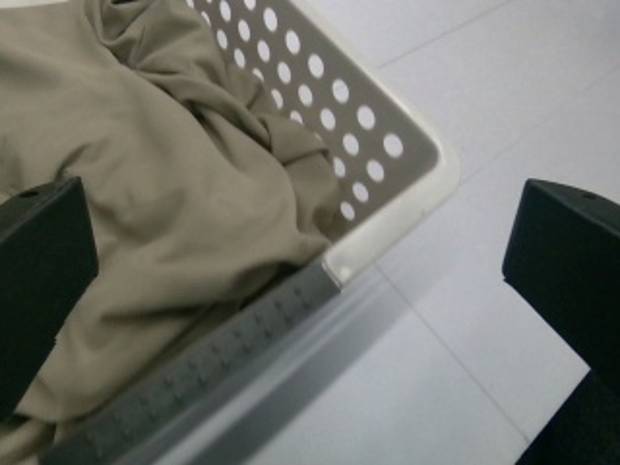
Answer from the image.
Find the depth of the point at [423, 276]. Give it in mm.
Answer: 217
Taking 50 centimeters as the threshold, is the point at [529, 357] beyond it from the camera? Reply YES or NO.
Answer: NO
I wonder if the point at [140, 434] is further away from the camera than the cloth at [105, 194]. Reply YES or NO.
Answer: NO
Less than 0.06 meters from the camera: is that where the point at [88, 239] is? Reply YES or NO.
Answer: NO
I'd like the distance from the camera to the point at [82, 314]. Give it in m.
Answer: 0.126
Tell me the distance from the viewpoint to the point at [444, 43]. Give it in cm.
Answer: 30.5
